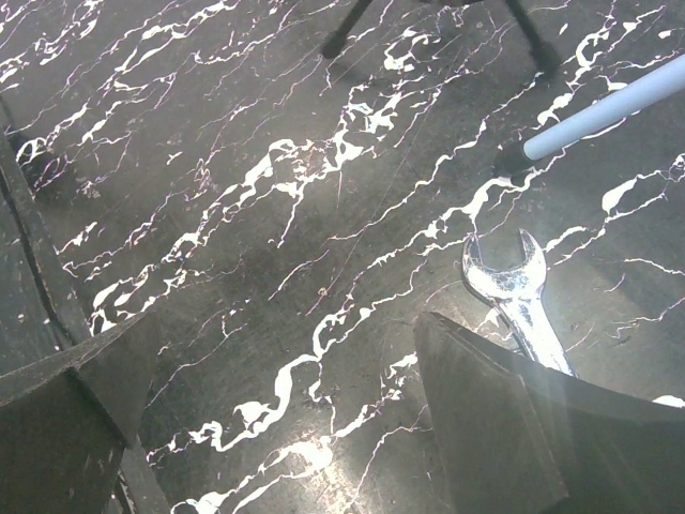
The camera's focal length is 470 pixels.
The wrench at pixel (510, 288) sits 18.0 centimetres from the gripper's fingertips.
